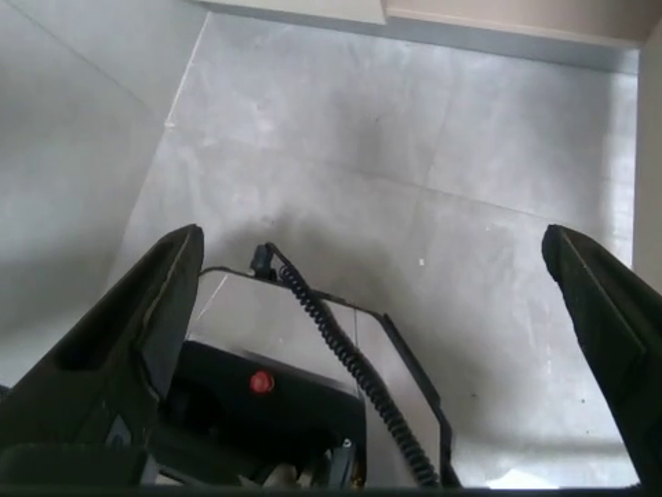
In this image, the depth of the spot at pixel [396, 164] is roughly 83 centimeters.
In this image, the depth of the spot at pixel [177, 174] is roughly 95 centimeters.
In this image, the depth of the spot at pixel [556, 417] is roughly 68 centimeters.
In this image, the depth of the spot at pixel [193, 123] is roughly 96 centimeters.
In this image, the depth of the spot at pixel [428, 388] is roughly 52 centimeters.
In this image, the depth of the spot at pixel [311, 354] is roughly 54 centimeters.
